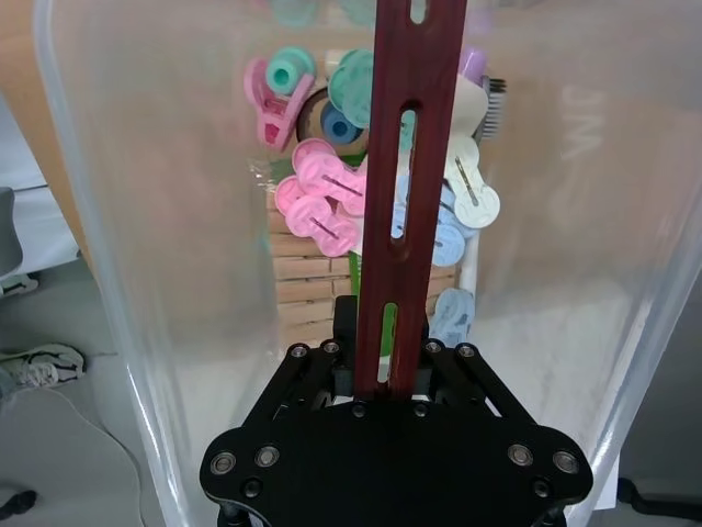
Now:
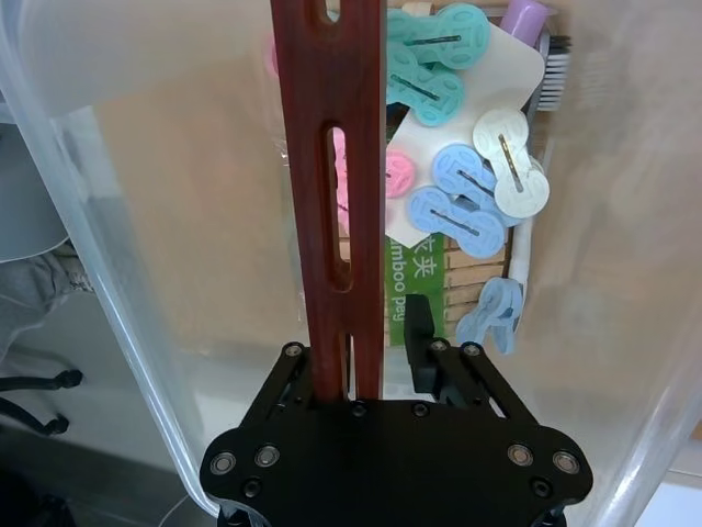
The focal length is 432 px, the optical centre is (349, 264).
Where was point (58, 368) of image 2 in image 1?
[9, 493]
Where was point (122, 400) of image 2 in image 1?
[87, 509]
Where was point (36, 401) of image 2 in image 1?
out of view
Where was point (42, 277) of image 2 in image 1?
out of view
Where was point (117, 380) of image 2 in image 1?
[78, 486]
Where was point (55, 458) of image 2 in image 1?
out of view
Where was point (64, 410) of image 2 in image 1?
out of view
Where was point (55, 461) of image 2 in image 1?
out of view
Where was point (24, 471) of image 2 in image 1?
out of view
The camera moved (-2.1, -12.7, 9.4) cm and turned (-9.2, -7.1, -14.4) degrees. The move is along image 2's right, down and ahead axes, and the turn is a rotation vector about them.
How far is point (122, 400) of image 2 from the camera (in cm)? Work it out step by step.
In image 1: (87, 509)
Lens distortion: small
With the camera's turn undone = (87, 509) rotated by (9.2, 7.1, 14.4) degrees = (131, 356)
Parallax in y = 356 − 400 = -44 px
Pixels from centre = 356 − 264 = 92 px
Depth = (focal length × move down − pixels from centre × move ahead) / parallax = (432 × (-12.7) − 92 × 9.4) / (-44) = (-5486.4 − 864.8) / (-44) = -6351.2 / (-44) = 144.3 cm
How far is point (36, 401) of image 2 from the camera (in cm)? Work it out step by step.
In image 1: out of view, so can't triangulate
Estimated depth ≈ 159.5 cm
